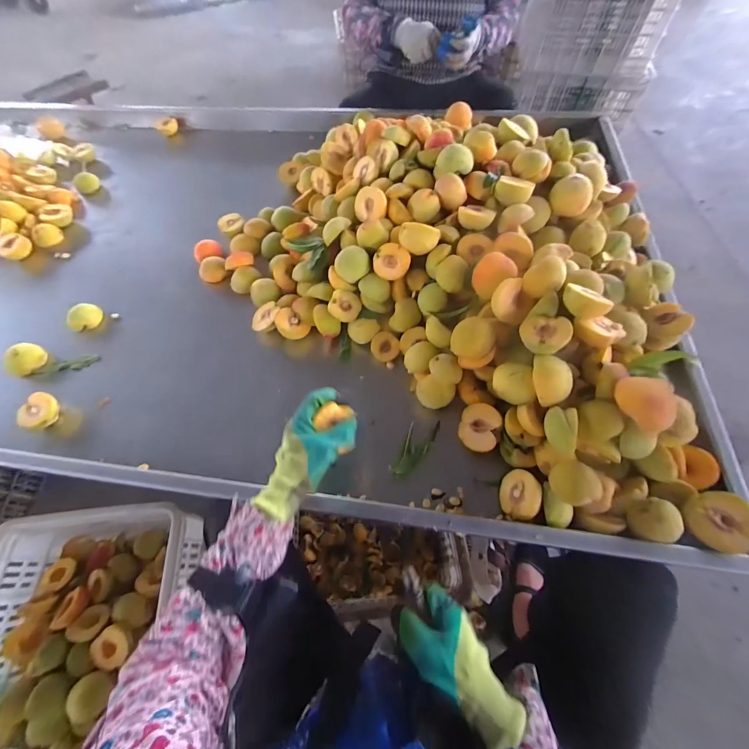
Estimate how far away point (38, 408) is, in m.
0.58
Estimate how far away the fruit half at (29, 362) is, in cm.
66.2
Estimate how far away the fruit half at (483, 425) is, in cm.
53.8
